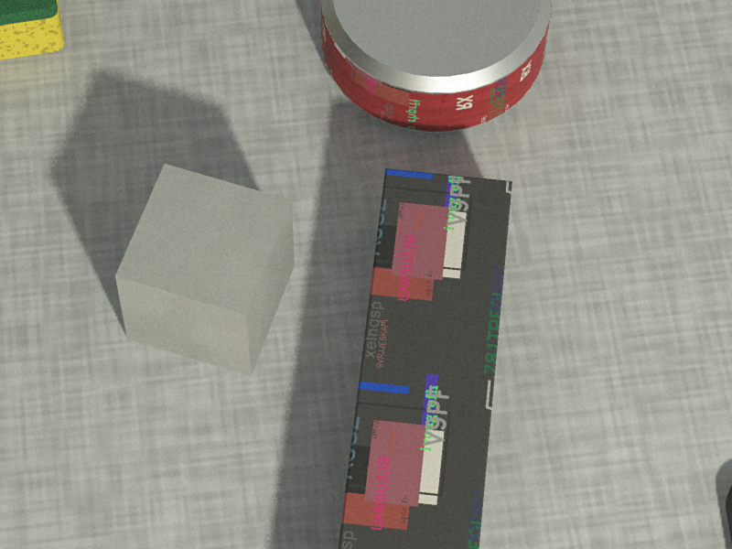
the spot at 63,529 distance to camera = 71.9 centimeters.
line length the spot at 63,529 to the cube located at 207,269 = 10.0 centimeters.
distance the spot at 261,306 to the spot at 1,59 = 15.8 centimeters.
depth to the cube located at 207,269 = 71.5 centimeters.
